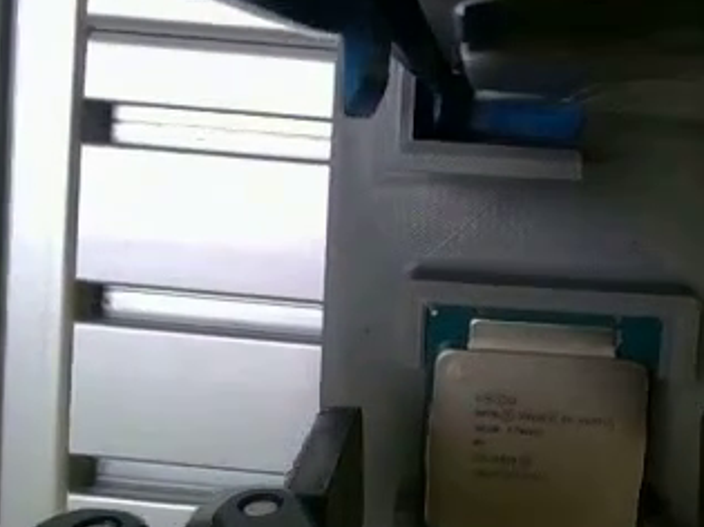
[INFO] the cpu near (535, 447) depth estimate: 16 centimetres
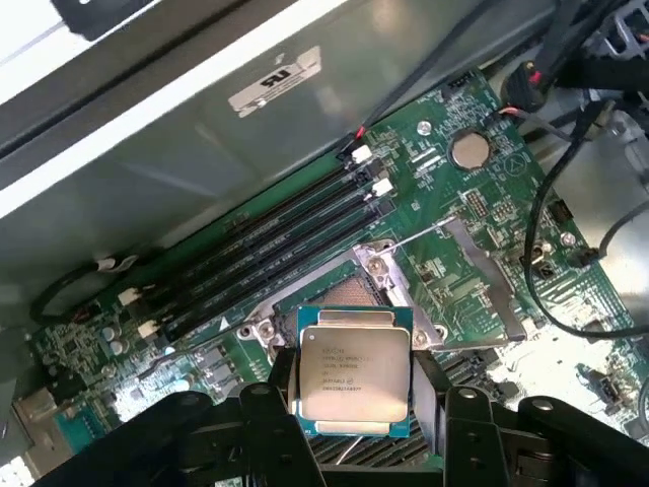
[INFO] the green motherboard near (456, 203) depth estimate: 23 centimetres
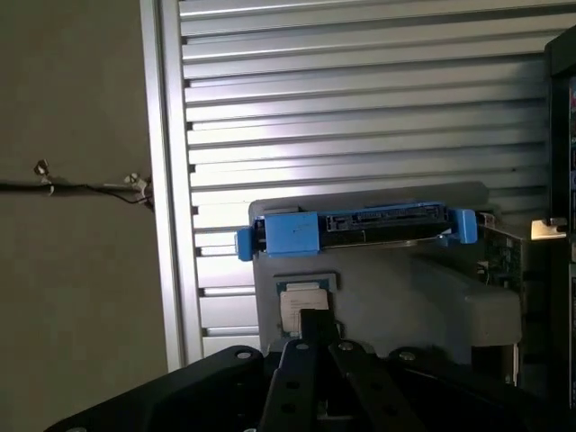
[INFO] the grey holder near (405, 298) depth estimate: 31 centimetres
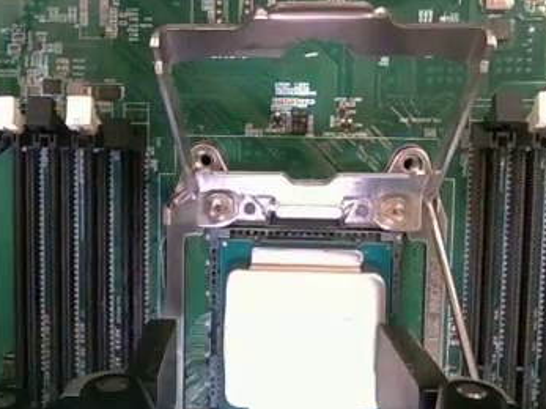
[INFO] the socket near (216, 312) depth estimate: 17 centimetres
